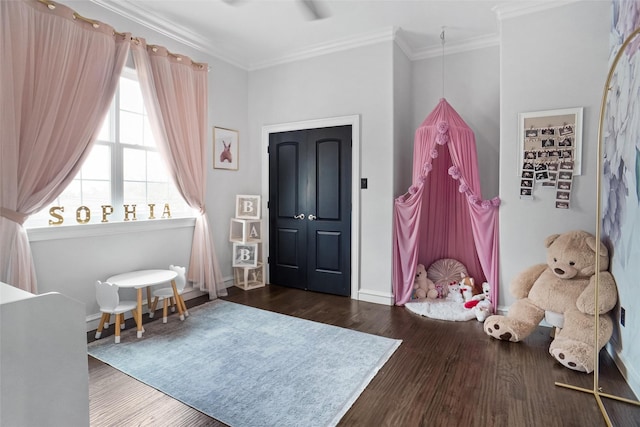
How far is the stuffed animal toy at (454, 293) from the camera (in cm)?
383.5
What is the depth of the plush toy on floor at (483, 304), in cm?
337.5
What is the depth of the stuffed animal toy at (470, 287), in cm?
371.4
